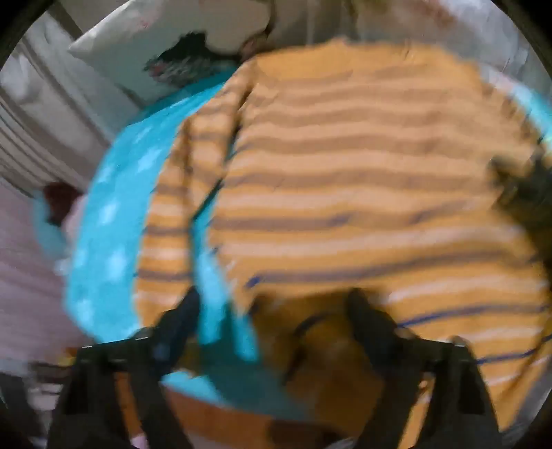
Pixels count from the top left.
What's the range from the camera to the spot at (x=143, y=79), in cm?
31.7 cm
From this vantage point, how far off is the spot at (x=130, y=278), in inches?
8.6 in
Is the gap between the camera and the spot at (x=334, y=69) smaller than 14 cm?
No
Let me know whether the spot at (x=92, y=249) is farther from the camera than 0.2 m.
Yes
